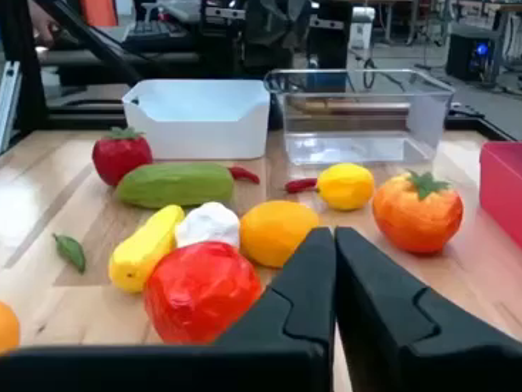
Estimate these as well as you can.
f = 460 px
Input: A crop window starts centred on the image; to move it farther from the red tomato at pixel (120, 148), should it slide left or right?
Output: right
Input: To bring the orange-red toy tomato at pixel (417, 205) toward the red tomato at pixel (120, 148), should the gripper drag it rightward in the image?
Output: no
